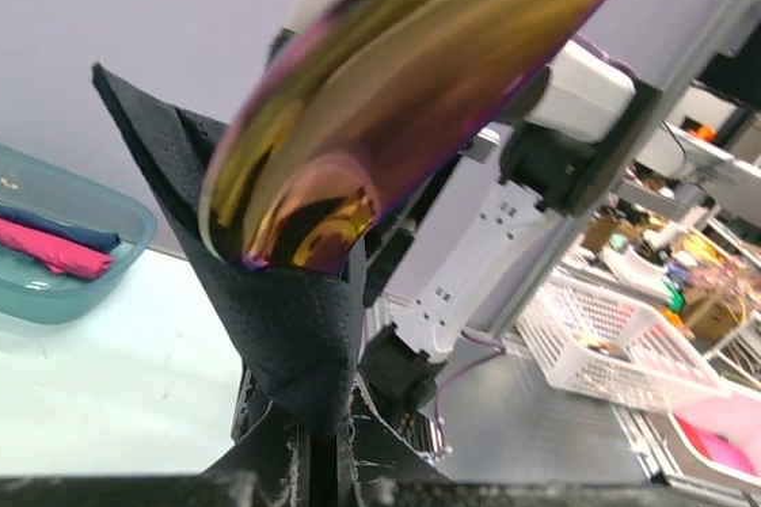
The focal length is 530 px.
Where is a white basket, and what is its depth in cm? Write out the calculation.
Location: (666, 376)
Opposite edges: (520, 319), (724, 384)
Size in pixels = √((724 - 520)² + (384 - 319)²) = 214 px
True size ≈ 36.6 cm
Depth = focal length · true size / size in pixels = 530 · 36.6 / 214 = 90.6 cm
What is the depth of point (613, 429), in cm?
86.2
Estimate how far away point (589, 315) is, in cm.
109.6
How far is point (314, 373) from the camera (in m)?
0.10
